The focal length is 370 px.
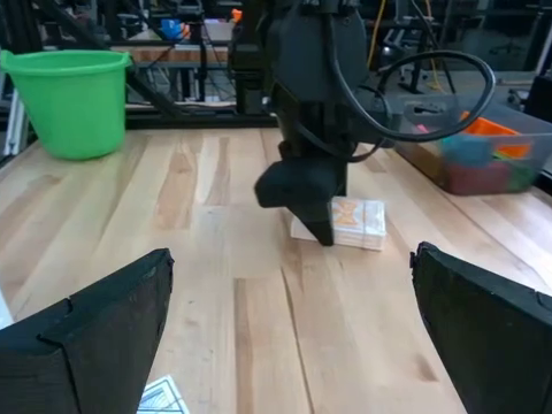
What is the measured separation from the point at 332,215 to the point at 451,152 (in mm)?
192

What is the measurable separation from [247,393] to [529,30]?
623.7cm

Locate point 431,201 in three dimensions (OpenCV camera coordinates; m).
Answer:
(0.188, -0.006, 0.458)

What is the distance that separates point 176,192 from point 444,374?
1.106 ft

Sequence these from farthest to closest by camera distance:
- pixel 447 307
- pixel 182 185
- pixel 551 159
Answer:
pixel 551 159 > pixel 182 185 > pixel 447 307

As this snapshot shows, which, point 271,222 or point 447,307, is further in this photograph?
point 271,222

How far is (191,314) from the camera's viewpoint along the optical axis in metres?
0.288

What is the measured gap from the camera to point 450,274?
8.9cm

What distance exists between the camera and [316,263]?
348 millimetres

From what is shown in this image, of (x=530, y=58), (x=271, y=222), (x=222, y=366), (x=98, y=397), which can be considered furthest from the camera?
(x=530, y=58)

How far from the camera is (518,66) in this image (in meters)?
5.113

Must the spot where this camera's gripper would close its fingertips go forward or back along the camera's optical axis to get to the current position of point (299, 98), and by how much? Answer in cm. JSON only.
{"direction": "forward", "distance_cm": 13.7}

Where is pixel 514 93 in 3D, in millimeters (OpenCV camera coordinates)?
(2469, -1174, 3917)

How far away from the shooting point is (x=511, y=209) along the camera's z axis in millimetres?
447

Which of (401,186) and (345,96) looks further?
(401,186)

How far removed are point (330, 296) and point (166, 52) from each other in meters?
1.507

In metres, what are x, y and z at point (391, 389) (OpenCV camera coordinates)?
(0.073, 0.116, 0.240)

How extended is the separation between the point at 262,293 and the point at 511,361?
248mm

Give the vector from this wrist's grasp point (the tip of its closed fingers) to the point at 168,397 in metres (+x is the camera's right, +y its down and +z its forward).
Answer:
(-0.068, 0.090, 0.100)

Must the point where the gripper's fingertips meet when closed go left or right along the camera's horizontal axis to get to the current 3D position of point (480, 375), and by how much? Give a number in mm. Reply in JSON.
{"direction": "right", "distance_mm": 36}

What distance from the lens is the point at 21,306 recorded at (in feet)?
0.938

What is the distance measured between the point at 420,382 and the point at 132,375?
0.221 meters

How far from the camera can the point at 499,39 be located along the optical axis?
4.986 m

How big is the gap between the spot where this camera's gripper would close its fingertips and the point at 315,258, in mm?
249

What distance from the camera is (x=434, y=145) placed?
495 mm

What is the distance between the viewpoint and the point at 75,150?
0.512 metres

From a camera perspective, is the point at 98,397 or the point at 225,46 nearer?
the point at 98,397
